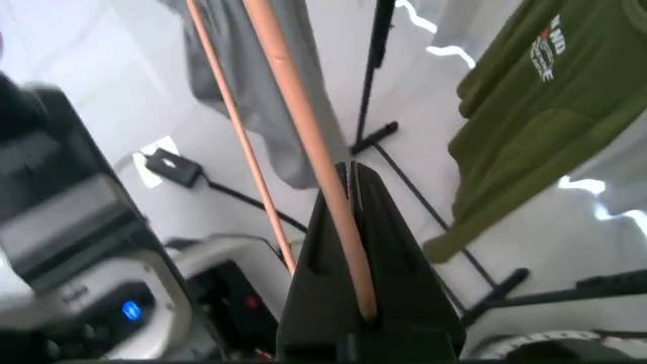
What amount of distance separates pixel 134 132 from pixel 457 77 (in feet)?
4.72

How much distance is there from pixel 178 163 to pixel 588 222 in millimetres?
1600

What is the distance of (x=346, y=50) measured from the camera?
156.1cm

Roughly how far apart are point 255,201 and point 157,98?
68.3 cm

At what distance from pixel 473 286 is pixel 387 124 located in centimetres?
68.0

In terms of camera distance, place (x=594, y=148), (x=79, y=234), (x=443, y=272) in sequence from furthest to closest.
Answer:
1. (x=443, y=272)
2. (x=79, y=234)
3. (x=594, y=148)

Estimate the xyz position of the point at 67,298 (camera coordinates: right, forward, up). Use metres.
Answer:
(-0.323, 0.402, -0.153)

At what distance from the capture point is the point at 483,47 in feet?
4.54

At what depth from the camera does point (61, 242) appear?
0.41m

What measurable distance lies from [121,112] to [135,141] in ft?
0.55

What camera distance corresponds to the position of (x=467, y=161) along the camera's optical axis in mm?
736

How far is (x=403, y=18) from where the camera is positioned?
5.419ft

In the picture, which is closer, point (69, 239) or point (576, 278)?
point (69, 239)

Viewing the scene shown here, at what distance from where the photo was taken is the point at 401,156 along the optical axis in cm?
132.7

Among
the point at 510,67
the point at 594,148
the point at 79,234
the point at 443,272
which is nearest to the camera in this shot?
the point at 594,148

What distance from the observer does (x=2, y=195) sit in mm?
438

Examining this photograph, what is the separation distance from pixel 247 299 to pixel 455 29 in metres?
1.39

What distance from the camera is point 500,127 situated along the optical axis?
22.89 inches

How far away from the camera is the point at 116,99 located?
1.43 meters

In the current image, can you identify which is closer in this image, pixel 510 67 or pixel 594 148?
pixel 594 148

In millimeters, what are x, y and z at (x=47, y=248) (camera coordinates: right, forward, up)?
(-353, 408, -90)

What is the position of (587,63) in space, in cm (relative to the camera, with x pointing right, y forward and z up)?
(31.2, 38.4, 13.5)

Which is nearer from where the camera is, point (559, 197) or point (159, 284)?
point (159, 284)
